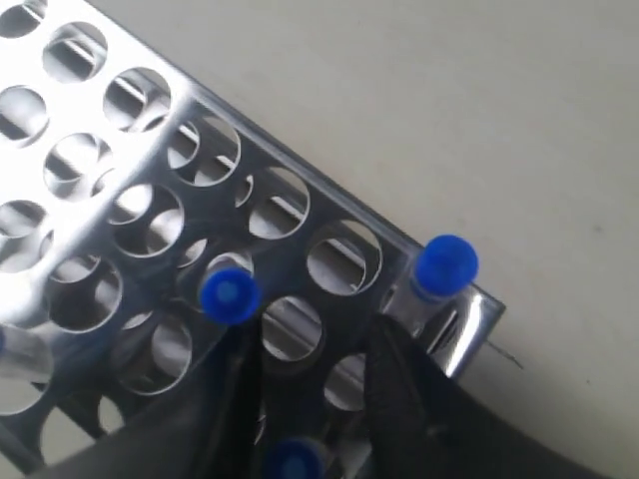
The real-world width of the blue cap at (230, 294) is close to 0.012 meters.
